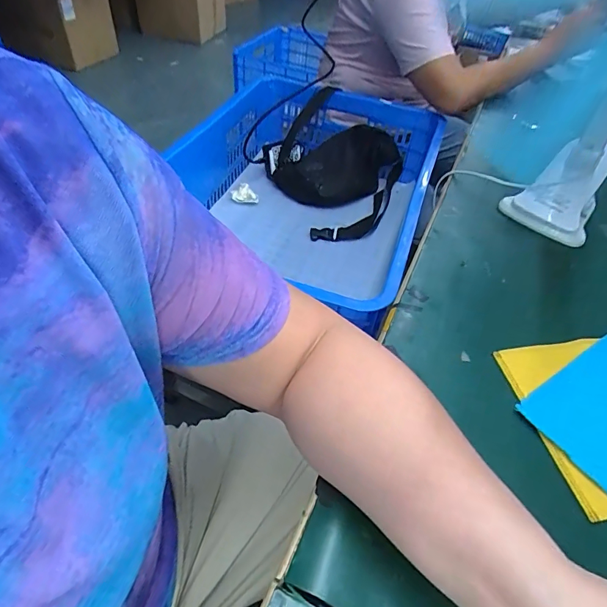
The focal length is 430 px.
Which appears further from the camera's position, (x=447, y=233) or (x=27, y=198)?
(x=447, y=233)

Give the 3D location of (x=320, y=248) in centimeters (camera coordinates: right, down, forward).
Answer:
(3.4, -10.7, 84.3)

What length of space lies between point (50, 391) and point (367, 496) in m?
0.195

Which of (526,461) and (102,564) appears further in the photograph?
(526,461)

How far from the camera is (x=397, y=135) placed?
3.327 feet

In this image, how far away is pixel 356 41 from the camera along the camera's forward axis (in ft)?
3.334

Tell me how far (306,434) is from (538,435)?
0.200m

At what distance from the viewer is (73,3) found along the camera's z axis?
2.244 metres

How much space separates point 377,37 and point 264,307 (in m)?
0.871

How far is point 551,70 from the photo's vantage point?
2.955 feet

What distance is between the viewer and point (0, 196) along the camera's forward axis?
0.170 metres

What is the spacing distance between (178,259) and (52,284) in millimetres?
64

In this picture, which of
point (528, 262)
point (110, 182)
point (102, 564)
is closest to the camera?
point (110, 182)

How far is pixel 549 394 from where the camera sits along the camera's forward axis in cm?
38.5

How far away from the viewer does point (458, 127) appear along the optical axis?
3.993 feet

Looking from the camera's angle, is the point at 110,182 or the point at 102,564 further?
the point at 102,564

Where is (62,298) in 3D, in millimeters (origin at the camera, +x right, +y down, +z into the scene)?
(-106, -2, 190)

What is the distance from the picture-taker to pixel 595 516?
319 mm

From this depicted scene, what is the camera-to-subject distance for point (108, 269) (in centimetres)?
20.2

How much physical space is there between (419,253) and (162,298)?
14.13 inches

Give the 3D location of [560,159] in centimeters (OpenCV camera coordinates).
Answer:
(33.5, -18.8, 56.5)

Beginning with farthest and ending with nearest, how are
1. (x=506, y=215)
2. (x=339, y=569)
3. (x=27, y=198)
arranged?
(x=506, y=215), (x=339, y=569), (x=27, y=198)

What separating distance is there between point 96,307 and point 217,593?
38.4 cm
